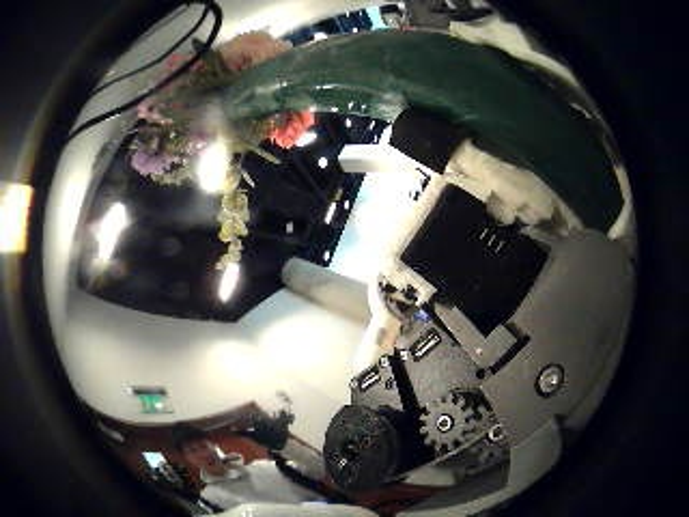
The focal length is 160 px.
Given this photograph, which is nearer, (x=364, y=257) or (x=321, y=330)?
(x=321, y=330)

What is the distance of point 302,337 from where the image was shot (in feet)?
6.793

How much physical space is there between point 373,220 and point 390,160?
1642 millimetres

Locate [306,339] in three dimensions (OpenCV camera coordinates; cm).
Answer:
(-44.8, 115.8, 204.3)

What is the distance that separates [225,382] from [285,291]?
1953mm

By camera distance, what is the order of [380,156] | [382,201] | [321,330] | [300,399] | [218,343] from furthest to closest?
[382,201]
[380,156]
[321,330]
[218,343]
[300,399]

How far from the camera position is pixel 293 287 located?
9.460 ft

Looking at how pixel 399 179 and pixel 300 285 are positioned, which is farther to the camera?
pixel 399 179

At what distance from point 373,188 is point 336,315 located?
3.940 metres

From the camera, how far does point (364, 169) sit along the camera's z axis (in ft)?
12.413

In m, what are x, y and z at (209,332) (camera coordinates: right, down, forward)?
(-1.721, 1.038, 1.646)

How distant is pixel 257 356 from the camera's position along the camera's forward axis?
159.3 centimetres

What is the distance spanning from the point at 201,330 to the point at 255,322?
794mm

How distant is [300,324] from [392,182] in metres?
4.617

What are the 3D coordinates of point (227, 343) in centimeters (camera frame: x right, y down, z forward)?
(-141.4, 111.9, 161.4)

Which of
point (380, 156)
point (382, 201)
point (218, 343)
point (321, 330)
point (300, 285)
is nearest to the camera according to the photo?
point (218, 343)

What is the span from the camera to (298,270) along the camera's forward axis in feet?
9.408

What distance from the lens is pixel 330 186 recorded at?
14.104ft

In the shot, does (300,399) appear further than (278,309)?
No

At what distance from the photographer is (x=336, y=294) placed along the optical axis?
99.23 inches

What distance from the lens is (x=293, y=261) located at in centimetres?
302.1

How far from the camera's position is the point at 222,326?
6.074 feet

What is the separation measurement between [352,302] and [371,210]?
2.993 m
